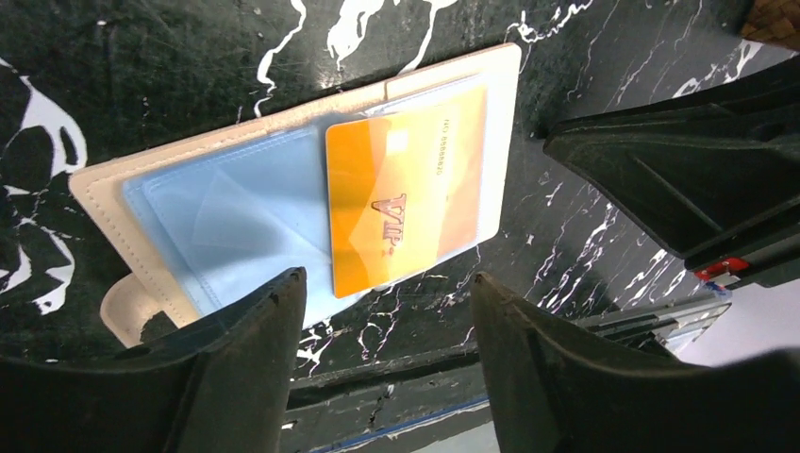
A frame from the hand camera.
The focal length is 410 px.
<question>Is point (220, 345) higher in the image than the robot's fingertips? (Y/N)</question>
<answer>N</answer>
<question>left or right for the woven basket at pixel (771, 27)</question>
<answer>right</answer>
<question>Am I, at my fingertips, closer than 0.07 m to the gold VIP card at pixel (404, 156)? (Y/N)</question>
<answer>Y</answer>
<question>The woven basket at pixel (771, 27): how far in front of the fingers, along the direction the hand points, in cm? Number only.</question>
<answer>14</answer>
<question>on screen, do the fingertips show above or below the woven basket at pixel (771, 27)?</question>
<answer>below</answer>
